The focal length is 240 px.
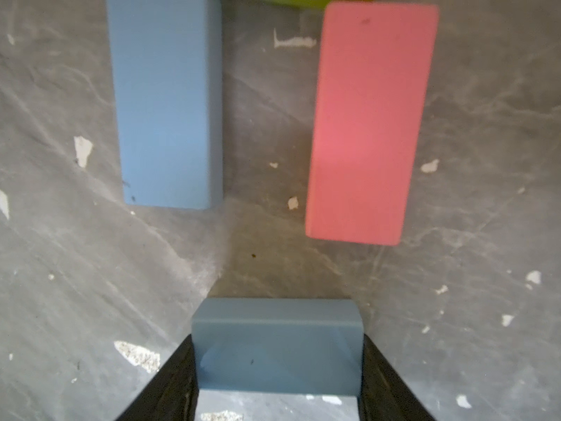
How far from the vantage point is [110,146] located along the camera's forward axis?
0.085 m

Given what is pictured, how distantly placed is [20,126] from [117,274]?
6.3cm

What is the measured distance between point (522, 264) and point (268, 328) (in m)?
0.092

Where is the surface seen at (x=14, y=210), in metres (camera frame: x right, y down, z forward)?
(-0.108, 0.000, 0.093)

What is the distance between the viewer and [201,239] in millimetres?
89

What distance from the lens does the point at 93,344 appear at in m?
0.103

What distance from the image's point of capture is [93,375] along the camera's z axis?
0.107 meters

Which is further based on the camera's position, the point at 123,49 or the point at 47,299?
the point at 47,299

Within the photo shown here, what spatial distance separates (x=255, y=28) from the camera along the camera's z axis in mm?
75

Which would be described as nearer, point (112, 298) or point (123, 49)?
point (123, 49)

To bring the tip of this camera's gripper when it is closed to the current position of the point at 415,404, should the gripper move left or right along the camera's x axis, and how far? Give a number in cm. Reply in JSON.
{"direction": "right", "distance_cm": 3.8}

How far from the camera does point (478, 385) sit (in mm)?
97

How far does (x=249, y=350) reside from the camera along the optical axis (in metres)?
0.079

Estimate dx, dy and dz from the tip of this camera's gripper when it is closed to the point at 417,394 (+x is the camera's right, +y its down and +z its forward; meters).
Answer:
(0.058, 0.020, 0.004)

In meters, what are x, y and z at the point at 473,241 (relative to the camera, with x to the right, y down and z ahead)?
(0.068, 0.010, 0.086)

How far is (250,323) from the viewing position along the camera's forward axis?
78 mm

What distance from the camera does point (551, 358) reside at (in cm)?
9.3

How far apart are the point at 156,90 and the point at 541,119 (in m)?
0.117

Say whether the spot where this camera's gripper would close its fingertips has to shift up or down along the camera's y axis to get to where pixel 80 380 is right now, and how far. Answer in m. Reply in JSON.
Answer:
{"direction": "down", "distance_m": 0.023}

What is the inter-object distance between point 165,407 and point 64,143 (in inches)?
3.60

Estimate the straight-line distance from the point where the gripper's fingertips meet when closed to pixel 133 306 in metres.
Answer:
0.062

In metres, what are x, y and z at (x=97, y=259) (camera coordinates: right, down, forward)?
(-0.075, 0.019, 0.095)

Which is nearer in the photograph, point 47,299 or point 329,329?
point 329,329

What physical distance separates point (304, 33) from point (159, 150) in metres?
0.056

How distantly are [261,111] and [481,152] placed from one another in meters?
0.073
